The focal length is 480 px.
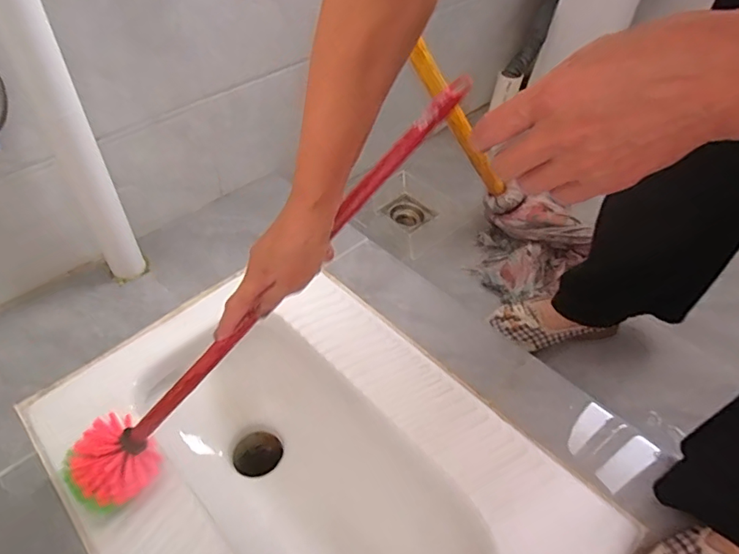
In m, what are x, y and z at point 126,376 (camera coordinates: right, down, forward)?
(-0.306, 0.125, 0.577)

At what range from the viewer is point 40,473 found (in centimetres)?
48.6

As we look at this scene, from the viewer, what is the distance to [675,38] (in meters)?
0.24

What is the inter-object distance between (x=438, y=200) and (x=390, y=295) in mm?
441

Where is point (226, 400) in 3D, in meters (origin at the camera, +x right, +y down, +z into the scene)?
(-0.212, 0.181, 0.690)

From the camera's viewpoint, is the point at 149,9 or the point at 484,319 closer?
the point at 149,9

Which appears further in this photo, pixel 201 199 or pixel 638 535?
pixel 201 199

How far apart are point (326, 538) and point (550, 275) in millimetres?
581

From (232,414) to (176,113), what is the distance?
17.67 inches

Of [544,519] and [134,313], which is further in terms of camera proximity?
[134,313]

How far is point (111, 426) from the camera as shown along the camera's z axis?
47.6 centimetres

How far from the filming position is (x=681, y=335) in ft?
2.93

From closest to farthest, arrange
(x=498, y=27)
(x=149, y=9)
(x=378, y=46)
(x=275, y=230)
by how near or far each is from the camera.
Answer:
(x=378, y=46)
(x=275, y=230)
(x=149, y=9)
(x=498, y=27)

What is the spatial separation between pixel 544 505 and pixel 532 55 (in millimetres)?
972

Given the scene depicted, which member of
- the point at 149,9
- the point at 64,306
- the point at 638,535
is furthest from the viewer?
the point at 64,306

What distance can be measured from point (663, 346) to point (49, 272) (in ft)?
3.25

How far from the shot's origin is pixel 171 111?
26.58 inches

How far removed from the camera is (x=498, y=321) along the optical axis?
80.1 centimetres

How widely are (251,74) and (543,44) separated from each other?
784 millimetres

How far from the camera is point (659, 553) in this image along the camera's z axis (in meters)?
0.49

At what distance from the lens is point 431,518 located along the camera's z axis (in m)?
0.64

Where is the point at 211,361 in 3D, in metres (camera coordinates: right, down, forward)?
(-0.155, 0.082, 0.457)

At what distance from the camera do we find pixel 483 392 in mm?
609
